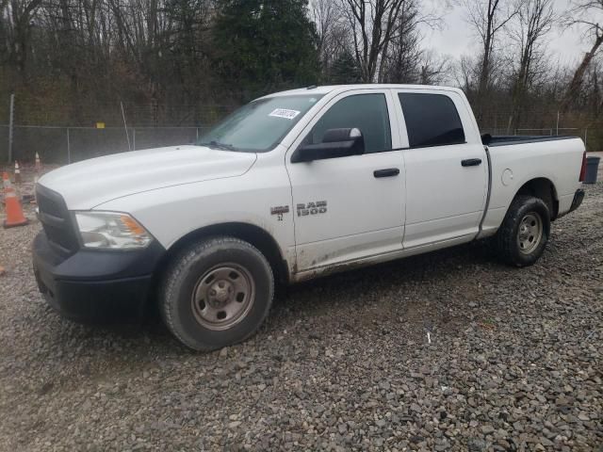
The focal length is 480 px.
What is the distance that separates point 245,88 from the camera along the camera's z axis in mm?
22438

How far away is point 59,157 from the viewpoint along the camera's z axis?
16219mm

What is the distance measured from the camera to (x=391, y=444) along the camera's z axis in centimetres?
243

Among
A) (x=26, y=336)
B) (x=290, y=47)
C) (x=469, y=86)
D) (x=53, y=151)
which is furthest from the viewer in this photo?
(x=469, y=86)

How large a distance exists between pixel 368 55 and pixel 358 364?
97.4 ft

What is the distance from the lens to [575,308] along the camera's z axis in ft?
13.1

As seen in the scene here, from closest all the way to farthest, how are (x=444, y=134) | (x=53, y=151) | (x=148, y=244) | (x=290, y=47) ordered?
(x=148, y=244), (x=444, y=134), (x=53, y=151), (x=290, y=47)

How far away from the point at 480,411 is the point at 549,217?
3232mm

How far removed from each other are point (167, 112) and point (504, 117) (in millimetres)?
17309

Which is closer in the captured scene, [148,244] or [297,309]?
[148,244]

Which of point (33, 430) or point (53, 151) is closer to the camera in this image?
point (33, 430)

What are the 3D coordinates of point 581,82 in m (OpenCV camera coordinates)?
(17.09, -8.76, 29.23)

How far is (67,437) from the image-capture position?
2.54 m

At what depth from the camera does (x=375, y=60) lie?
98.9 ft

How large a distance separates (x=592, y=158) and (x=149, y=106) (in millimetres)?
15441

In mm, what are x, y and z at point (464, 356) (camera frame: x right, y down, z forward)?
(1110, 886, 3256)

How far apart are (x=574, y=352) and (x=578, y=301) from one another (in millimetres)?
1023

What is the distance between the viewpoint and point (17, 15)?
1909 centimetres

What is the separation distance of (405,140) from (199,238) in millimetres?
1980

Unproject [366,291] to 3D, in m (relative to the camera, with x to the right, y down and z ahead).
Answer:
(0.61, 0.61, 4.44)

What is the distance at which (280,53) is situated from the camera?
2291 cm

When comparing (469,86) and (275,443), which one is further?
(469,86)

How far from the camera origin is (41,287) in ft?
11.1
